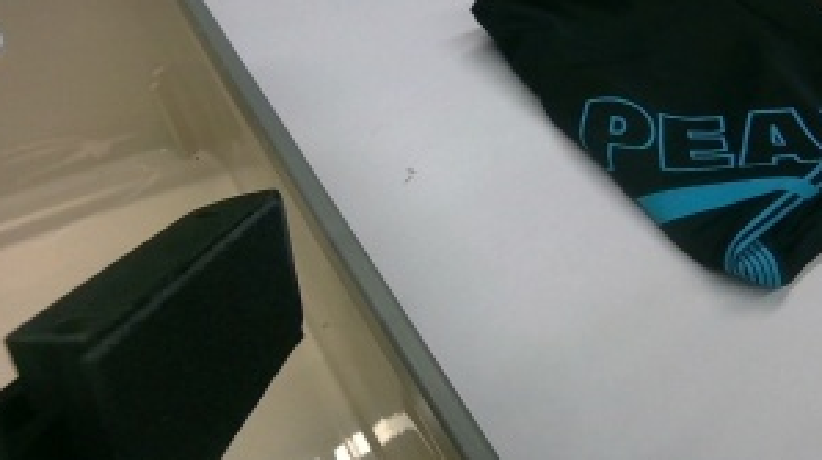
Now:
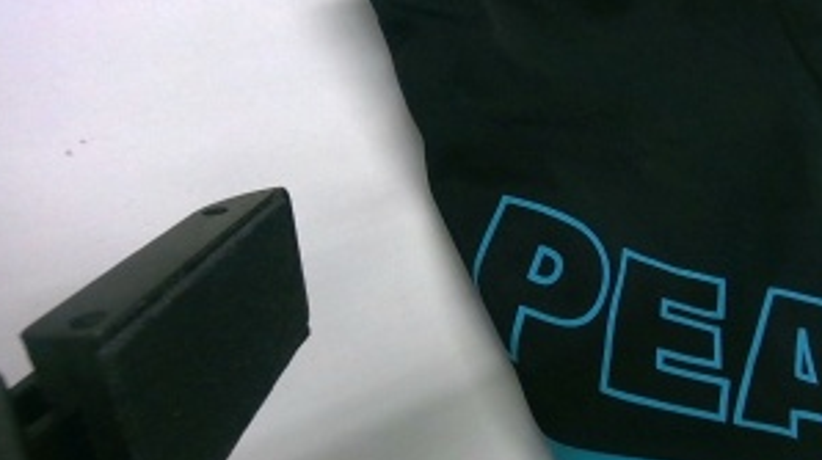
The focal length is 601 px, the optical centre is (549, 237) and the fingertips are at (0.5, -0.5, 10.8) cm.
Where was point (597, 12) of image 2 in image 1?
[613, 11]
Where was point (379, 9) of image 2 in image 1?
[498, 38]
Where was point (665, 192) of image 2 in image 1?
[676, 84]
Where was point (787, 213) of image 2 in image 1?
[752, 78]
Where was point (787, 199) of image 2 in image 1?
[751, 72]
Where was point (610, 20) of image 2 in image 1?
[623, 13]
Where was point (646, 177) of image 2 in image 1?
[664, 79]
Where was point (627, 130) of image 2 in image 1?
[647, 60]
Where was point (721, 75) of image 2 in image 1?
[696, 25]
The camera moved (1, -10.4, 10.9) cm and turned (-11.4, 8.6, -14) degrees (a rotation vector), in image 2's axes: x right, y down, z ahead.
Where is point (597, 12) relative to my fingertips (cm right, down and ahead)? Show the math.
In image 1: (613, 11)
Lens distortion: small
Without the rotation = (613, 11) rotated by (11.4, -8.6, 14) degrees = (598, -120)
Disparity in y = -120 − 12 = -132 px
Pixels from centre = -120 − 237 = -357 px
Depth = (focal length × move down − pixels from centre × move ahead) ÷ disparity = (601 × (-10.4) − (-357) × 10.9) ÷ (-132) = (-6250.4 − (-3891.3)) ÷ (-132) = -2359.1 ÷ (-132) = 17.9 cm
Right of the camera = (x − centre x) × depth ÷ focal length = (597 − 549) × 17.9 ÷ 601 = 1.4 cm
Down from the camera = (y − centre y) × depth ÷ focal length = (12 − 237) × 17.9 ÷ 601 = -6.7 cm
Offset = (right, down, depth) − fingertips = (1.4, -6.7, 17.9) − (0.5, -0.5, 10.8) = (0.9, -6.2, 7.1) cm
Is that point where the fingertips would close? no
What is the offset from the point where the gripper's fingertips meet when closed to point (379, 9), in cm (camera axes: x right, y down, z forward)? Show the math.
In image 1: (498, 38)
Lens distortion: small
Without the rotation = (498, 38) rotated by (11.4, -8.6, 14) degrees = (468, -130)
Disparity in y = -130 − 9 = -139 px
Pixels from centre = -130 − 237 = -367 px
Depth = (focal length × move down − pixels from centre × move ahead) ÷ disparity = (601 × (-10.4) − (-367) × 10.9) ÷ (-139) = (-6250.4 − (-4000.3)) ÷ (-139) = -2250.1 ÷ (-139) = 16.2 cm
Right of the camera = (x − centre x) × depth ÷ focal length = (379 − 549) × 16.2 ÷ 601 = -4.6 cm
Down from the camera = (y − centre y) × depth ÷ focal length = (9 − 237) × 16.2 ÷ 601 = -6.1 cm
Offset = (right, down, depth) − fingertips = (-4.6, -6.1, 16.2) − (0.5, -0.5, 10.8) = (-5.1, -5.6, 5.4) cm
Is that point where the fingertips would close? no
